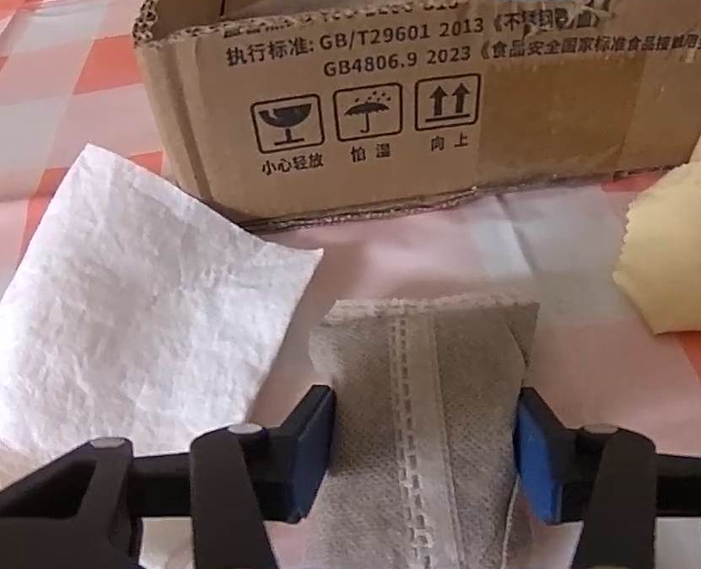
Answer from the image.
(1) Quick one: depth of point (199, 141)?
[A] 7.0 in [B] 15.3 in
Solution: A
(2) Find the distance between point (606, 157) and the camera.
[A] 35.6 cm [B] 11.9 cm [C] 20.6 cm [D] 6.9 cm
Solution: C
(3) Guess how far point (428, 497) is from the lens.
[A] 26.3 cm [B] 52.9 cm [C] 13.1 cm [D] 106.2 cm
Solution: C
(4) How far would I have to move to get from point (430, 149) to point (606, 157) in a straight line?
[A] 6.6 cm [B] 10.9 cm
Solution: A
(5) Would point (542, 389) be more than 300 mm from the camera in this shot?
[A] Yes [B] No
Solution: B
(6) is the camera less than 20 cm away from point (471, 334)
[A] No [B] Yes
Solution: B
